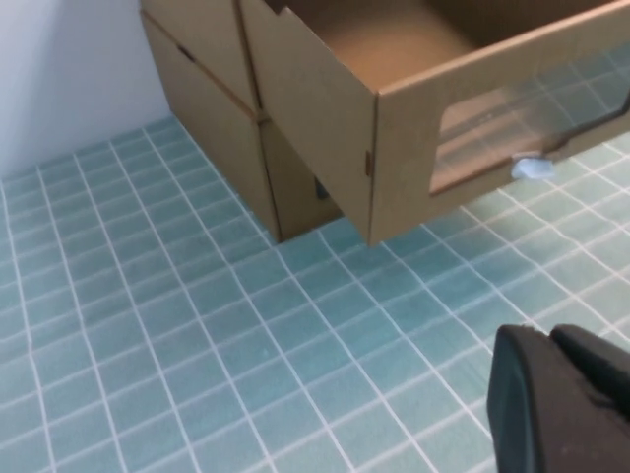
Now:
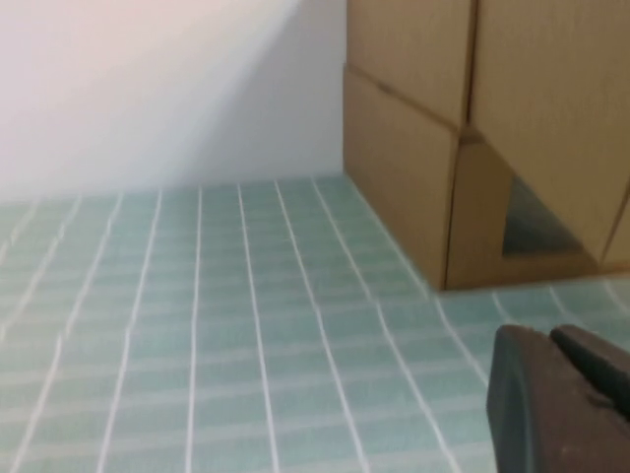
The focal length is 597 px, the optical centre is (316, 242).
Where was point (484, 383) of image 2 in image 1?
[322, 320]
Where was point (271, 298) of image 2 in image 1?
[142, 283]
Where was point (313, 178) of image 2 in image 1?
[144, 127]
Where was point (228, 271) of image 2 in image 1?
[96, 264]
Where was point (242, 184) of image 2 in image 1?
[78, 152]
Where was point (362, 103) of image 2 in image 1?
[170, 61]
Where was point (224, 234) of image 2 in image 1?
[79, 220]
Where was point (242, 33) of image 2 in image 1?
[27, 11]
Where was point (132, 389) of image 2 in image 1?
[53, 409]
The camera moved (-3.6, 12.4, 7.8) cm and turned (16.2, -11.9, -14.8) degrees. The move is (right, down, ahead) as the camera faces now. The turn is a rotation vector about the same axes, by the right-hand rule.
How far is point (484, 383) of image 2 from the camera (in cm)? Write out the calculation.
Match in image 1: (322, 320)
Lens distortion: small
Without the rotation = (322, 320) rotated by (-16.2, 11.9, 14.8) degrees = (407, 522)
Parallax in y = 522 - 383 = 139 px
Pixels from centre = 522 - 242 = 280 px
Depth = (focal length * move down - pixels from centre * move ahead) / parallax = (597 * 12.4 - 280 * 7.8) / 139 = (7402.8 - 2184) / 139 = 5218.8 / 139 = 37.5 cm
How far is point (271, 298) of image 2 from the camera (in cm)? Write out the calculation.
Match in image 1: (142, 283)
Lens distortion: small
Without the rotation = (142, 283) rotated by (-16.2, 11.9, 14.8) degrees = (238, 422)
Parallax in y = 422 - 298 = 124 px
Pixels from centre = 422 - 242 = 180 px
Depth = (focal length * move down - pixels from centre * move ahead) / parallax = (597 * 12.4 - 180 * 7.8) / 124 = (7402.8 - 1404) / 124 = 5998.8 / 124 = 48.4 cm
